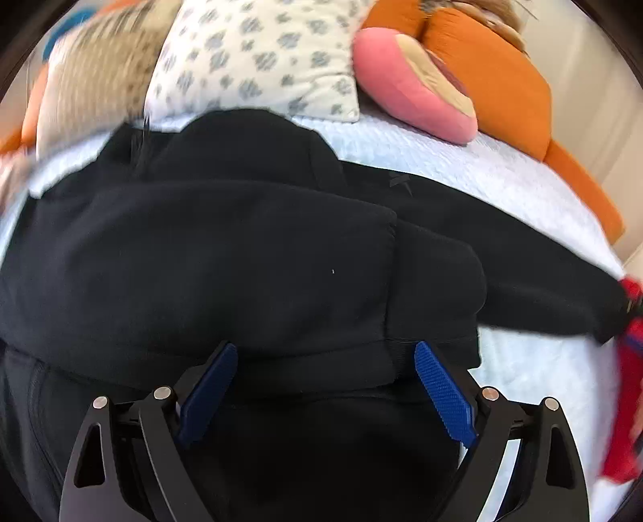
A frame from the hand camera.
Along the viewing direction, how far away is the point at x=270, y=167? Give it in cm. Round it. 17 cm.
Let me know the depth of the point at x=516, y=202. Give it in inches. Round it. 13 in.
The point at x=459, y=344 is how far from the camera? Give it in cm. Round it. 12 cm.
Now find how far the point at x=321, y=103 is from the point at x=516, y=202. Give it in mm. 376 mm.
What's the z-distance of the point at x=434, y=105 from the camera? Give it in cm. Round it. 33 cm.
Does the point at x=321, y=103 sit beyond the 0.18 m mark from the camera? Yes.
